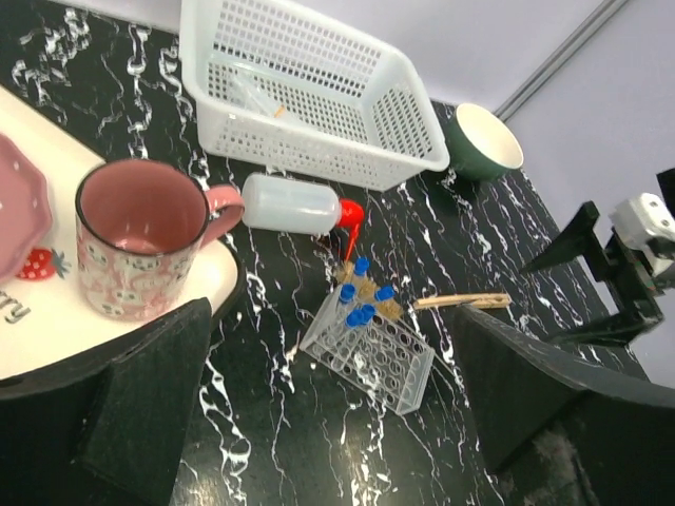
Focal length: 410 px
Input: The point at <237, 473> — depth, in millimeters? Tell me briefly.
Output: Approximately 339 millimetres.
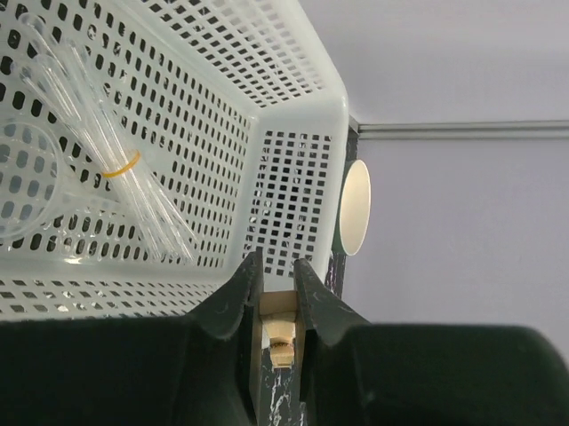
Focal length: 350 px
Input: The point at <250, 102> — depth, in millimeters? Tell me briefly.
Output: Approximately 377 millimetres.
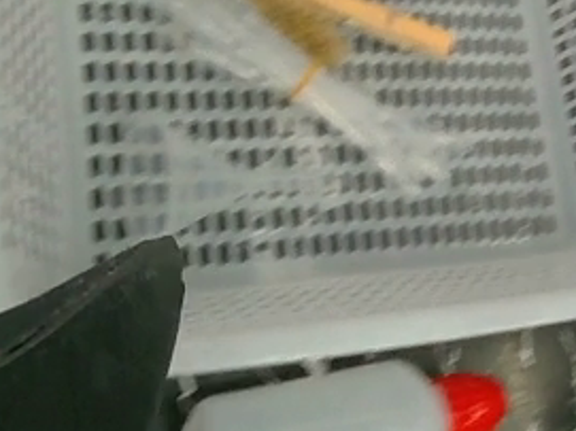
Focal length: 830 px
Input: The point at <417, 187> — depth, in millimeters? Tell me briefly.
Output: Approximately 453 millimetres.
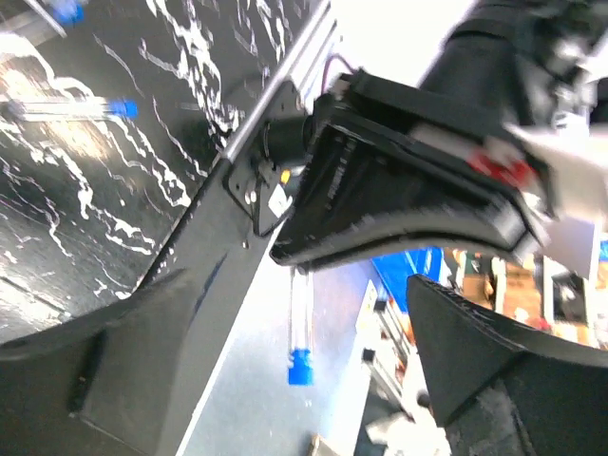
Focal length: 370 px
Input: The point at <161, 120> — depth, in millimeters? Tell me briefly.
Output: Approximately 331 millimetres.
